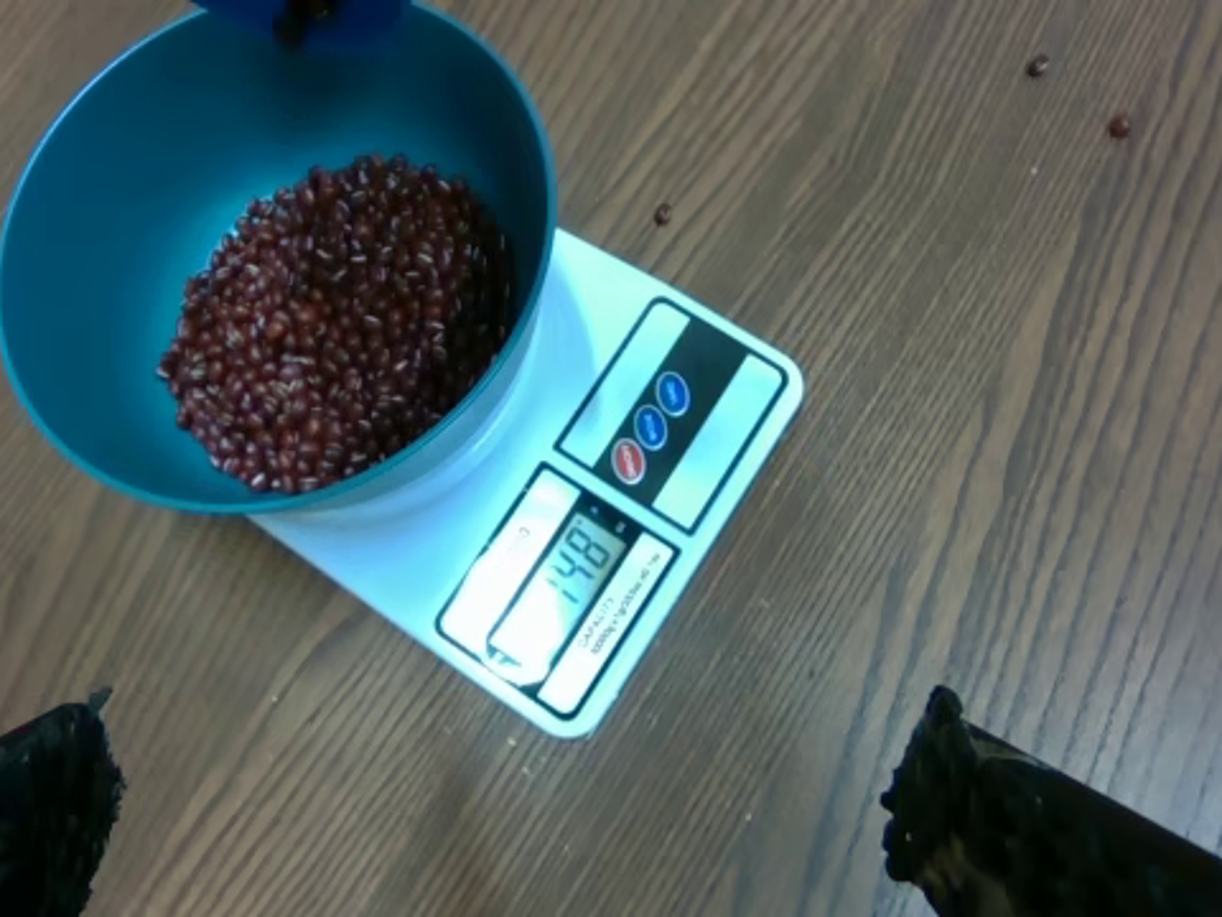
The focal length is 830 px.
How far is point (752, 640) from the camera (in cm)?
27.7
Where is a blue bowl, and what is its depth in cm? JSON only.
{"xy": [202, 123], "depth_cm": 28.2}
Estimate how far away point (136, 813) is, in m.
0.292
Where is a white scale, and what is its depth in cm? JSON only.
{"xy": [525, 556], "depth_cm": 27.8}
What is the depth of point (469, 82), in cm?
25.1
